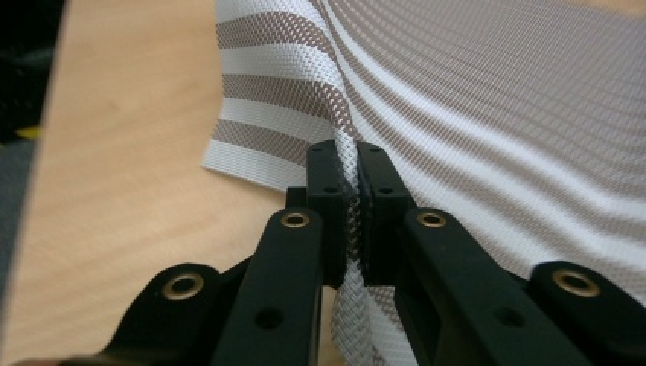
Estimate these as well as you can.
**Which object has the greater depth, pixel <463, 83> or pixel <332, 231>? Answer in a sentence.**
Pixel <463, 83> is further away.

**How far into the scene is pixel <377, 160>, counting from the camera? Answer in a sentence.**
Its depth is about 4.0 inches.

**What distance is pixel <180, 296> from the camera at? Answer in a sentence.**
It's 2.3 inches away.

**From the camera, how far is pixel <200, 81>? Tell me briefly.**
8.1 inches from the camera.

**distance camera pixel <389, 43>
Tell me briefly.**
Approximately 8.6 inches.

**6 inches — is pixel <588, 105> closer than that to the camera? Yes or no?**
no

**What is the direct line distance between pixel <180, 296> and pixel <200, 81>? Answer in a sentence.**
They're about 7.0 inches apart.

